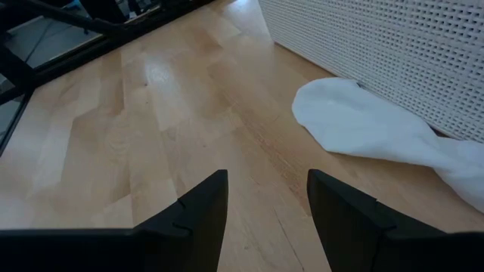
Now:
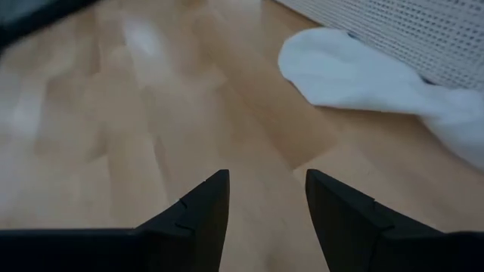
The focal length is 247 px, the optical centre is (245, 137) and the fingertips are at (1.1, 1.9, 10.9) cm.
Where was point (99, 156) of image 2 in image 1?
[123, 197]
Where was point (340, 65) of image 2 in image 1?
[352, 114]
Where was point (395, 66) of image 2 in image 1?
[404, 117]
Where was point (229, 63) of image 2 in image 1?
[245, 107]
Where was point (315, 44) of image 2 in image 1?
[327, 92]
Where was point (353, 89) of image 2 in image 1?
[365, 138]
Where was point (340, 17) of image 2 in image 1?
[349, 68]
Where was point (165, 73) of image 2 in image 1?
[184, 115]
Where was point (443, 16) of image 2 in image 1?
[446, 76]
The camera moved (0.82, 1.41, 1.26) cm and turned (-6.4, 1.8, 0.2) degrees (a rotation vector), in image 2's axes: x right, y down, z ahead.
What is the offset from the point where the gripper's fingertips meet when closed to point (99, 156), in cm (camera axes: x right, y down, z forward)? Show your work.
In image 1: (123, 197)
Lens distortion: small
Corrected for the turn = (123, 197) rotated by (6.4, -1.8, -0.2) degrees = (116, 170)
Parallax in x = 116 - 99 = 17 px
Pixels from centre = 116 - 245 = -129 px
Depth = (focal length * move right - pixels from centre * move ahead) / parallax = (247 * 0.82 - (-129) * 1.26) / 17 = (202.54 - (-162.54)) / 17 = 365.08 / 17 = 21.5 cm
Right of the camera = (x - centre x) * depth / focal length = (99 - 245) * 21.5 / 247 = -12.7 cm
Down from the camera = (y - centre y) * depth / focal length = (156 - 137) * 21.5 / 247 = 1.7 cm
Offset = (right, down, depth) - fingertips = (-12.7, 1.7, 21.5) - (1.1, 1.9, 10.9) = (-13.8, -0.2, 10.6) cm
Would the fingertips close on that exact spot? no
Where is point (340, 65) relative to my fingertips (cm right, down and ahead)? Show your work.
In image 1: (352, 114)
Lens distortion: small
Corrected for the turn = (352, 114) rotated by (6.4, -1.8, -0.2) degrees = (344, 86)
Parallax in y = 86 - 65 = 21 px
Pixels from centre = 86 - 137 = -51 px
Depth = (focal length * move down - pixels from centre * move ahead) / parallax = (247 * 1.41 - (-51) * 1.26) / 21 = (348.27 - (-64.26)) / 21 = 412.53 / 21 = 19.6 cm
Right of the camera = (x - centre x) * depth / focal length = (340 - 245) * 19.6 / 247 = 7.5 cm
Down from the camera = (y - centre y) * depth / focal length = (65 - 137) * 19.6 / 247 = -5.7 cm
Offset = (right, down, depth) - fingertips = (7.5, -5.7, 19.6) - (1.1, 1.9, 10.9) = (6.4, -7.6, 8.7) cm
Would the fingertips close on that exact spot? no
